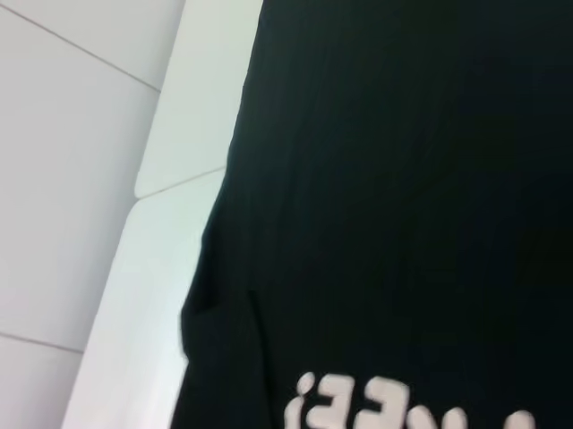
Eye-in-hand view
<question>Nearer to camera: the point at <122, 233>, or the point at <508, 391>? Answer in a sentence.</question>
<answer>It's the point at <508, 391>.</answer>
<question>Nearer to camera: the point at <192, 396>, or the point at <14, 168>? Answer in a sentence.</question>
<answer>It's the point at <192, 396>.</answer>
<question>Nearer to camera: the point at <251, 406>, or the point at <532, 21>? Answer in a sentence.</question>
<answer>It's the point at <532, 21>.</answer>
<question>depth of the point at <163, 13>
[centimetres] Answer in a sentence.</question>
<answer>It's 87 cm away.</answer>
<question>Using depth, how far is the point at <508, 391> from the point at <14, 168>? [centimetres] Tell me briefly.</question>
<answer>About 66 cm, straight-line.</answer>
